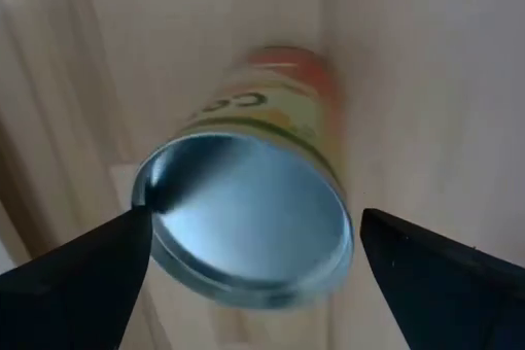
Q1. What's the straight-line gap from fingertip to the can located at 237,185?
A1. Around 2 cm.

